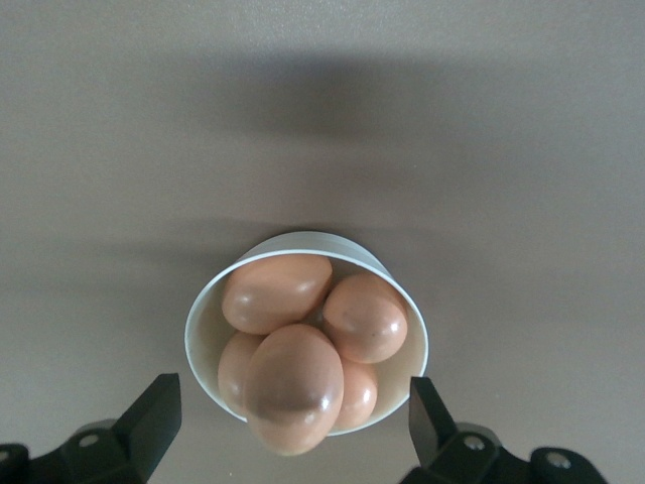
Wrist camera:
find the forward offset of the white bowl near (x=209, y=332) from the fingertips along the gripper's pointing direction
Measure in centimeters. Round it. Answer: Roughly 4 cm ahead of the tips.
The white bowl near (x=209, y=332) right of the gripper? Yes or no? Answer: no
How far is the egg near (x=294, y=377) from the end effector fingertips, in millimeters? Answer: 5 mm.
